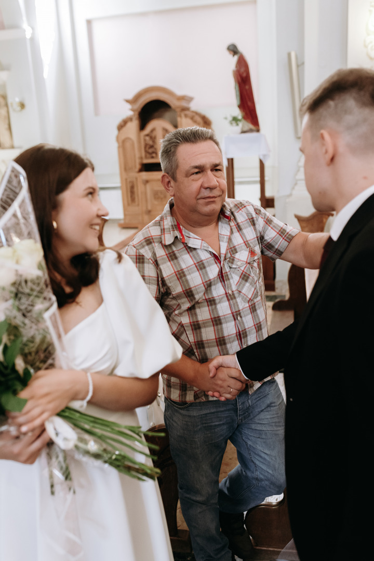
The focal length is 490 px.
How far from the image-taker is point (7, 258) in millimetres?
1111

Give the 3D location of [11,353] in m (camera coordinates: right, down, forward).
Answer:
(-0.39, 0.16, 1.09)

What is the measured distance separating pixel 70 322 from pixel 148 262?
720 millimetres

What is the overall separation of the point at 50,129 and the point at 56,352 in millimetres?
10786

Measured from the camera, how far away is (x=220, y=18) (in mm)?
10727

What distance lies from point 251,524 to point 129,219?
919cm

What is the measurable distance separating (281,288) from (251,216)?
15.7ft

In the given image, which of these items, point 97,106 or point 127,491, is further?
point 97,106

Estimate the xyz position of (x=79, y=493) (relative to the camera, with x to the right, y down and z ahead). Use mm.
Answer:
(-290, 576, 1338)

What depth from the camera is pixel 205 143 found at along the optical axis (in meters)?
2.19

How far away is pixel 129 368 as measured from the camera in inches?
54.6

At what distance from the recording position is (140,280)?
58.2 inches

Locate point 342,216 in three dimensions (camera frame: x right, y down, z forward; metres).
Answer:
(0.40, -0.16, 1.27)

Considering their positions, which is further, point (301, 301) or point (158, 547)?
point (301, 301)

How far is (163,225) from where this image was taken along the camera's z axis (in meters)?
2.11

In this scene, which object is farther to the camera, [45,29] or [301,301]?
[45,29]

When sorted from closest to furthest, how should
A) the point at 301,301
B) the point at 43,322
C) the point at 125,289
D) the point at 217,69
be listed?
the point at 43,322 → the point at 125,289 → the point at 301,301 → the point at 217,69

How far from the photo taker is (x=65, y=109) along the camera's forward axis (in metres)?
11.8

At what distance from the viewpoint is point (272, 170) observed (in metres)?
10.4

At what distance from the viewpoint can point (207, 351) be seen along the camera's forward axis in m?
2.09

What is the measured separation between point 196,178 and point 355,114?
981 mm

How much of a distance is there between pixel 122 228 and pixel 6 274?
10.3 metres

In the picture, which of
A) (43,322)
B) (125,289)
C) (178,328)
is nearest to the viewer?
(43,322)
